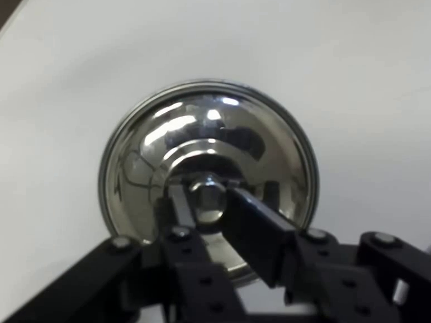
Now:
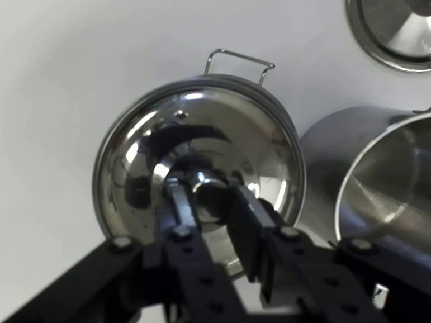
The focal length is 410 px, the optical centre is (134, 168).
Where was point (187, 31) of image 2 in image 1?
hidden
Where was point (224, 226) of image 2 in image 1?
moved
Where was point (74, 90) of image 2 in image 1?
[22, 275]
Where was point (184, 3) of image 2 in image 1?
hidden
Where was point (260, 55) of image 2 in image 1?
hidden
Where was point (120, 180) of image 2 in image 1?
moved
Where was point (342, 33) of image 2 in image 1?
out of view
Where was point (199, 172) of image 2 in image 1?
moved
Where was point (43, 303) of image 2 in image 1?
on the gripper
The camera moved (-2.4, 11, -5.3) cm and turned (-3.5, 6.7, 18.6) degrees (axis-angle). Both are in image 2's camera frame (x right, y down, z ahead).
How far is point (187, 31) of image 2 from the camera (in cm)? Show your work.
Match in image 1: hidden, so can't triangulate
Depth by eye ≈ 25.1 cm
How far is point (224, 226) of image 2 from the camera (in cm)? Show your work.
Match in image 1: it moved, so can't triangulate
Depth by eye ≈ 17.4 cm
